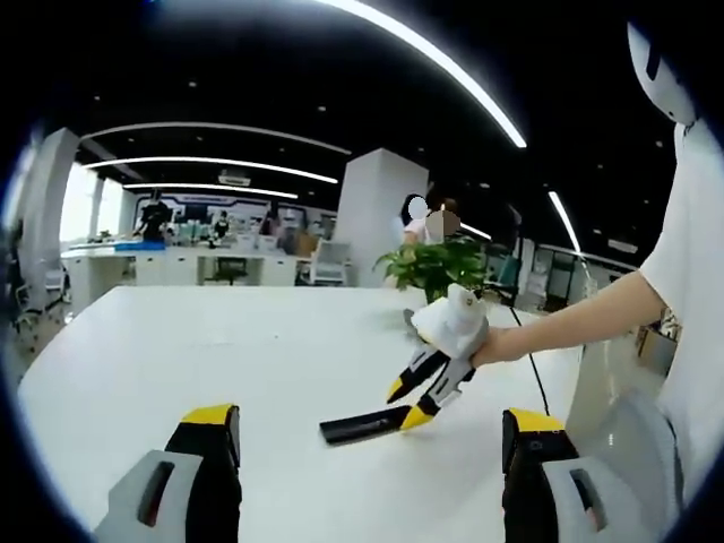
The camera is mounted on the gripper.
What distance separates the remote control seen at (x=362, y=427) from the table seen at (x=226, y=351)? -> They're about 13.2 in apart.
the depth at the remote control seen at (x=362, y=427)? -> It's roughly 11.5 in from the lens.
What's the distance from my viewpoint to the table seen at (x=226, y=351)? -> The table seen at (x=226, y=351) sits about 16.9 in away.
